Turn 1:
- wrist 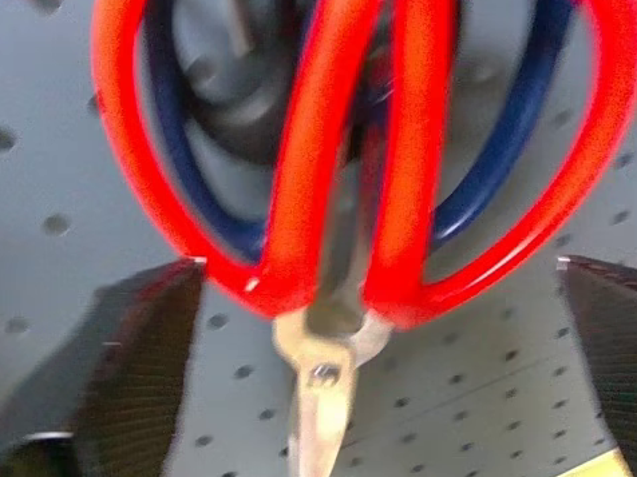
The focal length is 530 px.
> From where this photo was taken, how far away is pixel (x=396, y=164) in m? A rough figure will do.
About 0.09 metres
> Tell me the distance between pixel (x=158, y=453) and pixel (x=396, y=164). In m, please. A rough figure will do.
About 0.06 metres
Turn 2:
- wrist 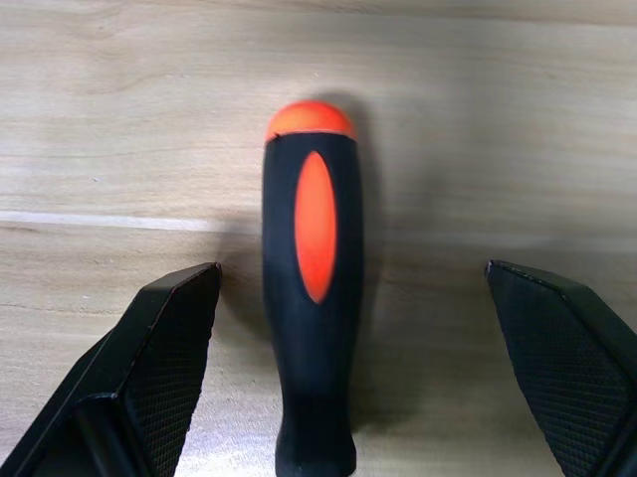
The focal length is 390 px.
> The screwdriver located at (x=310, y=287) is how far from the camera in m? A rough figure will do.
About 0.09 metres
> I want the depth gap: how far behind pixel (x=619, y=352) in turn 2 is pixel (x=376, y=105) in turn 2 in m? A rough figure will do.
About 0.05 metres
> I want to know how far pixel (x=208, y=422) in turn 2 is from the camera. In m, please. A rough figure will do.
About 0.10 metres
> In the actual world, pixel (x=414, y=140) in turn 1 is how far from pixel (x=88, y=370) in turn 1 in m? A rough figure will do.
About 0.06 metres
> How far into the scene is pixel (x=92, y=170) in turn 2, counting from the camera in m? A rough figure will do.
About 0.11 metres
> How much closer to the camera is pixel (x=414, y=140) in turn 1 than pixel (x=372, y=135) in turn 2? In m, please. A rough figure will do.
0.03 metres
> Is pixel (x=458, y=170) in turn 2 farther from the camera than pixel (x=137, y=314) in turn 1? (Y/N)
Y
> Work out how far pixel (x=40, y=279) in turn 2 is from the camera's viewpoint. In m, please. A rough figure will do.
About 0.11 metres
